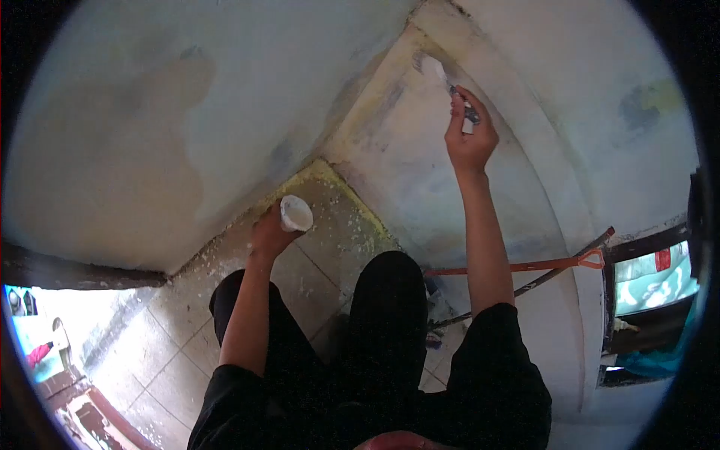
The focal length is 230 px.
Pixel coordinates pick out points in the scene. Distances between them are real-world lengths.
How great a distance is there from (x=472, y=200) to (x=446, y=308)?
2.373 feet

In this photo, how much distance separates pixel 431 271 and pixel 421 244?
0.429 feet

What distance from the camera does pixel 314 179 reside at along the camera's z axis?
91.8cm

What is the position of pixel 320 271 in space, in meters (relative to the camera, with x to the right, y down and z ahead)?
(-0.124, 0.168, 0.839)

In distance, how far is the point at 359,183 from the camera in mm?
903

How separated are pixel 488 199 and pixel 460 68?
10.50 inches

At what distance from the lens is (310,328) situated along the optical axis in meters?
0.766

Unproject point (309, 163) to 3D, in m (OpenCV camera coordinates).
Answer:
(-0.181, -0.259, 0.905)

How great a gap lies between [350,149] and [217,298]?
2.074 ft

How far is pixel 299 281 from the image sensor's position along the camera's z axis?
800 millimetres

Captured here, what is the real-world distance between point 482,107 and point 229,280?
0.602 m

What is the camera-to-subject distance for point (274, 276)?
0.769 metres

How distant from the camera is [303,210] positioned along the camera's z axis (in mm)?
567

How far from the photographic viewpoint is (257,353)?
1.133 feet

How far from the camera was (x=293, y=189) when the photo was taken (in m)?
0.874

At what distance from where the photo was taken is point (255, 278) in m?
0.420

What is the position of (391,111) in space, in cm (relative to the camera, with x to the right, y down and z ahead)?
(9.8, -30.7, 55.5)
